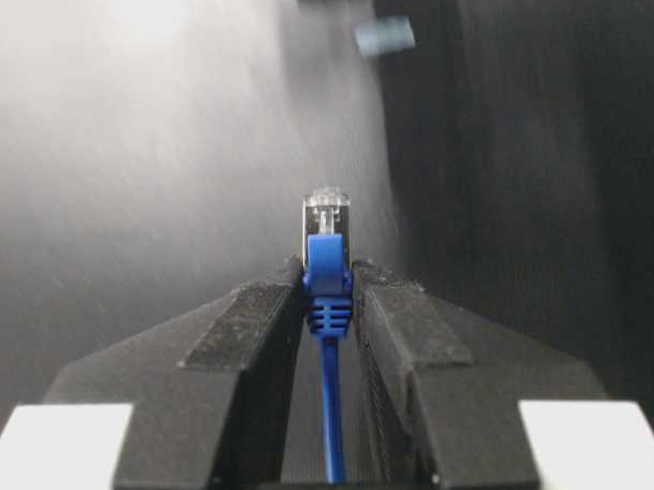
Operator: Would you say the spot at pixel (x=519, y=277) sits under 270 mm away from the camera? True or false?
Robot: True.
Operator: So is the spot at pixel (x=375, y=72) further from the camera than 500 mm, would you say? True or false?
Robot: False.
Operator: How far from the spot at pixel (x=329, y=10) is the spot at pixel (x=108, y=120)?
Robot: 85 mm.
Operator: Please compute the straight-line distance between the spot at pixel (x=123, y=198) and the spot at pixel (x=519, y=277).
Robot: 130 mm.
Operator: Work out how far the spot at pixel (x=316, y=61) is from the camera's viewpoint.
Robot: 233 mm.
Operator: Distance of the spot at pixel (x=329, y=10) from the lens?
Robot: 238 mm.
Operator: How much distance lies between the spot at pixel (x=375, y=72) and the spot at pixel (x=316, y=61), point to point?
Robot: 20 mm.
